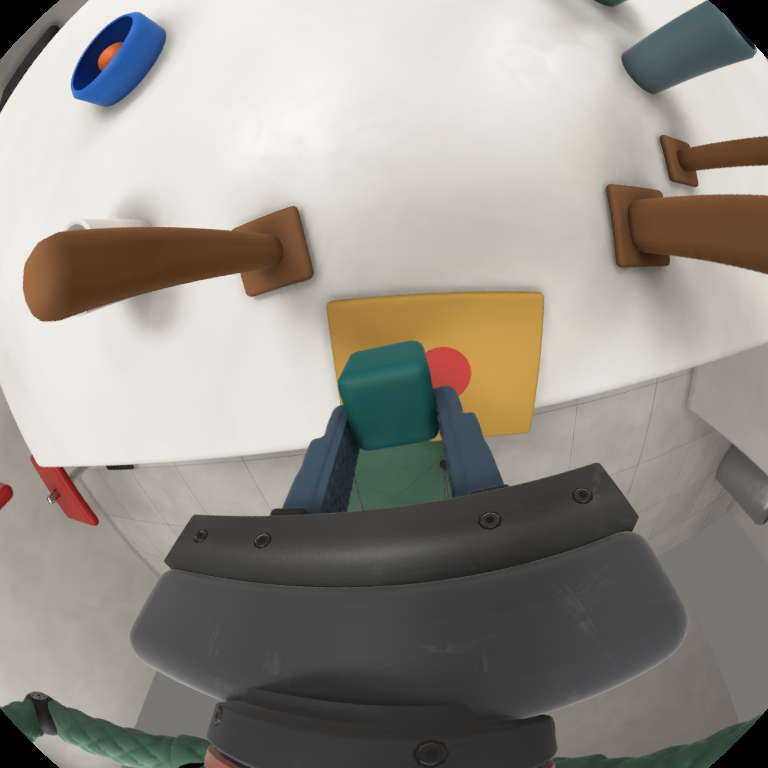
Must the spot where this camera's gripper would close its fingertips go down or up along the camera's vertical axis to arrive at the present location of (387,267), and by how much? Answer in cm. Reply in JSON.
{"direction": "up", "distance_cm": 9.6}

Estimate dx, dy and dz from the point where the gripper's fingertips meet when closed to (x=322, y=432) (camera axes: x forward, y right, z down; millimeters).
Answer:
(106, -60, 28)

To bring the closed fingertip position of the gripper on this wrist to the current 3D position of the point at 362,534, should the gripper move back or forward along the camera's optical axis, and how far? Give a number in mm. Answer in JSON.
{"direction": "back", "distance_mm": 94}

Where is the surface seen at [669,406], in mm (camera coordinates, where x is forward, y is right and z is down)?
(1070, 1475, 116)

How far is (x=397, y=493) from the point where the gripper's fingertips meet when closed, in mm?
942

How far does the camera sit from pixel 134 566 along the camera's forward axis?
1812 millimetres

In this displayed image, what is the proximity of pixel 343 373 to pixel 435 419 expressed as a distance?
44 millimetres

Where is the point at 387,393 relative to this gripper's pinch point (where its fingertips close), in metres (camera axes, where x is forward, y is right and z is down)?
(-0.028, -0.005, -0.011)

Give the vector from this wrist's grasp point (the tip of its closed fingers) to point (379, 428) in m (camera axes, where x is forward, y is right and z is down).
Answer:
(-0.021, -0.008, 0.005)

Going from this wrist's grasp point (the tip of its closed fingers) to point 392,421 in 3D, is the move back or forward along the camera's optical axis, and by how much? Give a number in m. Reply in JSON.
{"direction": "back", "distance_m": 0.023}

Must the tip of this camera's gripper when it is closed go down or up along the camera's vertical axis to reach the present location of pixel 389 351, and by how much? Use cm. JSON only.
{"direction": "up", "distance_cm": 3.0}

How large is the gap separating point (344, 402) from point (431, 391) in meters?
0.037

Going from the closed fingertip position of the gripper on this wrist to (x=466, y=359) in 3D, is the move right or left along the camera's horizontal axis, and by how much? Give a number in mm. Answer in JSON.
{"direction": "right", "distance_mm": 54}

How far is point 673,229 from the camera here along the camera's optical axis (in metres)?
0.115

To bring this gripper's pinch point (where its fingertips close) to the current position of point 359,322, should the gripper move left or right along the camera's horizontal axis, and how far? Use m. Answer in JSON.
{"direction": "left", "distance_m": 0.023}

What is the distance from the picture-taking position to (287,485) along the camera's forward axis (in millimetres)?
1322

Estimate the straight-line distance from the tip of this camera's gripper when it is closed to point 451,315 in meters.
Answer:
0.090

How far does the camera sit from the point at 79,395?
26.4 centimetres

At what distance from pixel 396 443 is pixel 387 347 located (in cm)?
4.6

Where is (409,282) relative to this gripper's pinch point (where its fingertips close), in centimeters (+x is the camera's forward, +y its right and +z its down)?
(5.3, 1.2, -8.6)
